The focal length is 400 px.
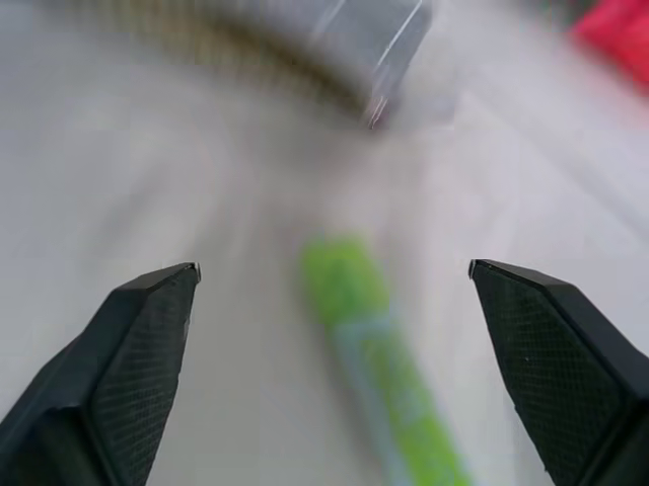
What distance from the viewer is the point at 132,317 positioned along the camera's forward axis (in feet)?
0.218

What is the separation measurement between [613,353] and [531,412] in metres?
0.023

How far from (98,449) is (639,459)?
0.076 m

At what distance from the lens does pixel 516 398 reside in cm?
8.1

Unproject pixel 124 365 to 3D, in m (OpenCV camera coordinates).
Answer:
(-0.030, 0.019, 0.062)

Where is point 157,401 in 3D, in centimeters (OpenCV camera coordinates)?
(-3.0, 3.0, 7.4)

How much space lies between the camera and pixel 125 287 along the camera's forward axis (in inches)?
2.98

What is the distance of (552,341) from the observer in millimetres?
69

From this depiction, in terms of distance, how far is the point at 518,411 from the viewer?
0.263 feet

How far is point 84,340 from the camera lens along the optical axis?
0.204ft

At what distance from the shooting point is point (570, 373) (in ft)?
0.211

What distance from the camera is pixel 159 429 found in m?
0.076

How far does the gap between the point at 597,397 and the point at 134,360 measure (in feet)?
0.238

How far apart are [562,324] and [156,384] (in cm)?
7.2

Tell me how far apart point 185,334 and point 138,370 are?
1.10 inches

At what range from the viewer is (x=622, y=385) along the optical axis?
0.055m

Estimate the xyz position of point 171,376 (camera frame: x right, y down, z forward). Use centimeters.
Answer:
(-3.1, 2.8, 8.3)
